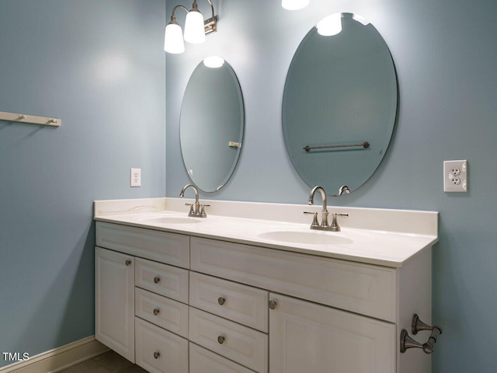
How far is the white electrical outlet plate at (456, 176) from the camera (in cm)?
119.1
